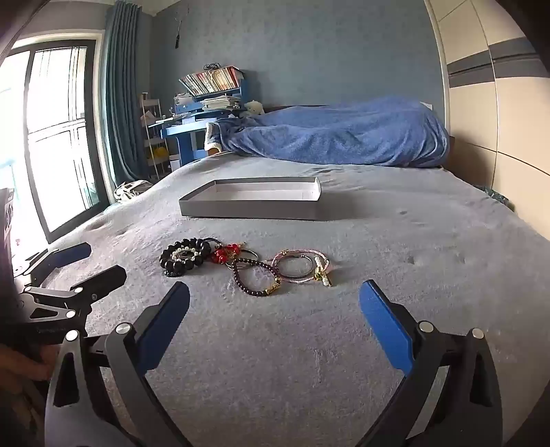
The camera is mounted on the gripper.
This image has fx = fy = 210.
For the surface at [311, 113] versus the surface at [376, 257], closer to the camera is the surface at [376, 257].
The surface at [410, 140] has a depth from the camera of 798 millimeters.
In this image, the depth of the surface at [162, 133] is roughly 1621 millimeters.
